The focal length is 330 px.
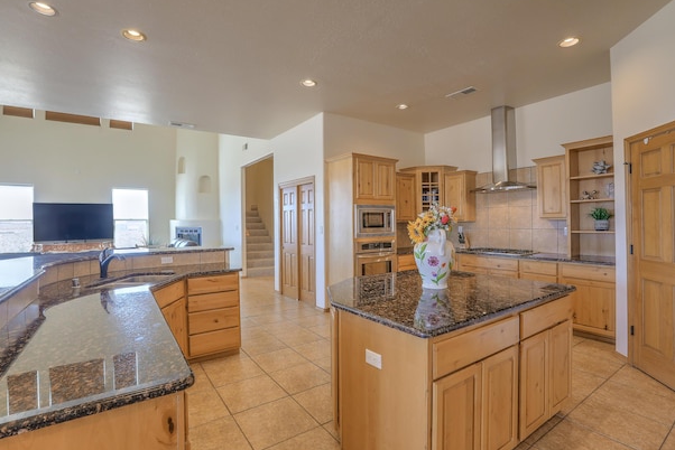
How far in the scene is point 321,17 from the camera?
264 cm

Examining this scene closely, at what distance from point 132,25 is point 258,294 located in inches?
183

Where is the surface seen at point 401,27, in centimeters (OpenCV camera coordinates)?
(55, -168, 280)

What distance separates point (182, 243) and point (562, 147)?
8166mm

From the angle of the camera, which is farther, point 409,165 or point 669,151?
point 409,165

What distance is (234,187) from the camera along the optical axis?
340 inches

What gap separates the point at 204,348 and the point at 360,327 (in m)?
2.16

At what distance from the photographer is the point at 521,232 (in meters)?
4.84

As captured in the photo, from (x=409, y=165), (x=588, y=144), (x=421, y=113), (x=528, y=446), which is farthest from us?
(x=409, y=165)

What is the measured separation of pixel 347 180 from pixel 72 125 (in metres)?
8.94

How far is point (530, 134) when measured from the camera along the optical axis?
483 cm

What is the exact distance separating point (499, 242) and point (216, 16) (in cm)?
471

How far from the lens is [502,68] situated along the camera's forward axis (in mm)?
3651

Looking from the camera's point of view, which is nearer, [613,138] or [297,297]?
[613,138]

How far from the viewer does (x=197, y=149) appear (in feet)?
32.5

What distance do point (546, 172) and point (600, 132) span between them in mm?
747

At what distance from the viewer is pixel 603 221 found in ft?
12.9

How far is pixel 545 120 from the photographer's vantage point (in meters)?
4.68

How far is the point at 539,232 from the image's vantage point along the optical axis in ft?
15.2

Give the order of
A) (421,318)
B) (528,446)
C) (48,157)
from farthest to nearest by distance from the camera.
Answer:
(48,157) > (528,446) > (421,318)

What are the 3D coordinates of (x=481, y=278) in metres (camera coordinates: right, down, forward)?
(1.16, 0.43, 2.67)

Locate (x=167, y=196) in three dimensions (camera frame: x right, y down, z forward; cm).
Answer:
(-538, -90, 1029)

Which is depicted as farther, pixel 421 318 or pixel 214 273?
pixel 214 273
